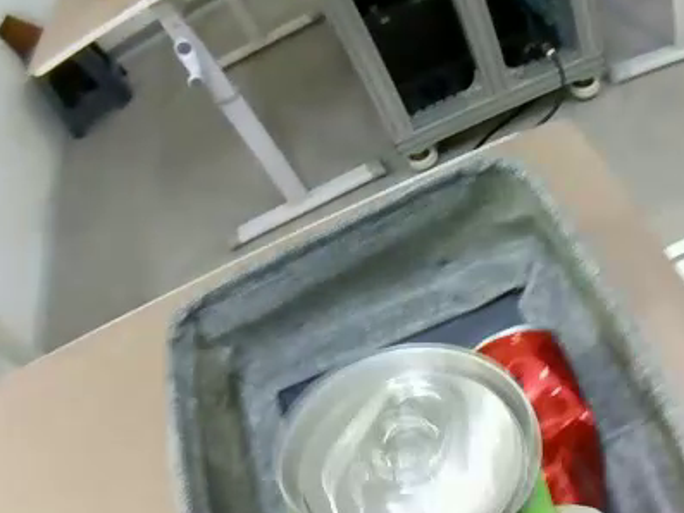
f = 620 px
Range to the dark crushed can located at column 410, row 451, in meters? Number only.
0.109
How distant is the spot at column 565, row 49 from the red can located at column 557, row 412, in meters? Number only.
1.505
The basket located at column 211, row 393 — depth, in meters? Number only.
0.346
What's the front-to-back distance from the spot at column 565, row 49 to the spot at column 264, row 226, relative to the camera, in meters? Number only.
0.240
From this vantage point, how far off is the red can located at column 557, row 412, in meters? Number only.
0.258
